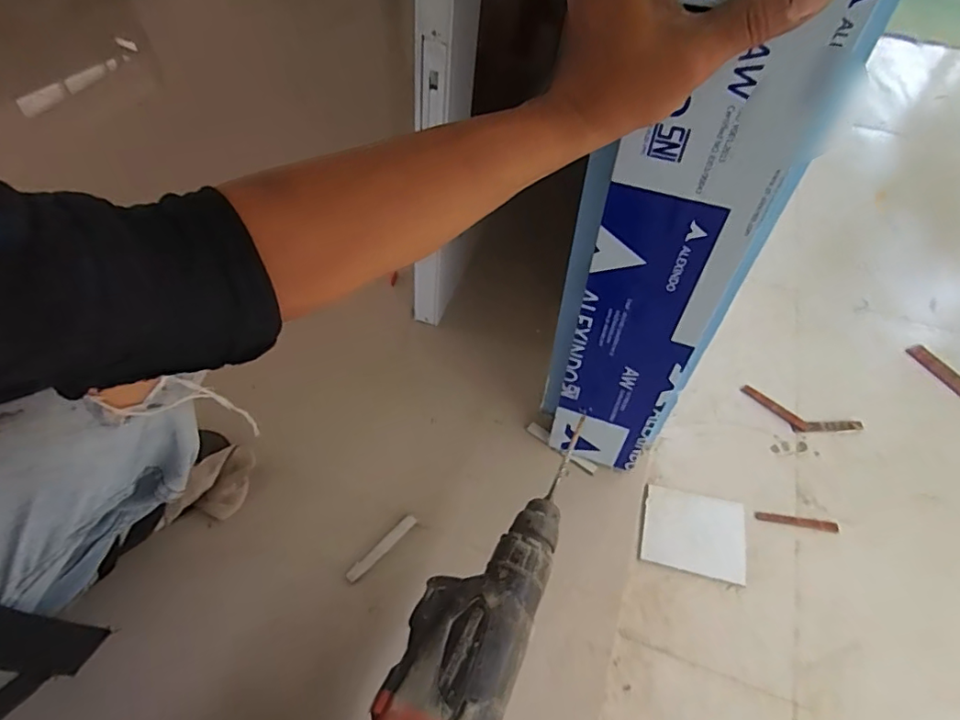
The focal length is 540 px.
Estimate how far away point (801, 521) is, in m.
0.63
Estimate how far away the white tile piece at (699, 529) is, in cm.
61.7
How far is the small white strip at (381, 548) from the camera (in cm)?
59.2
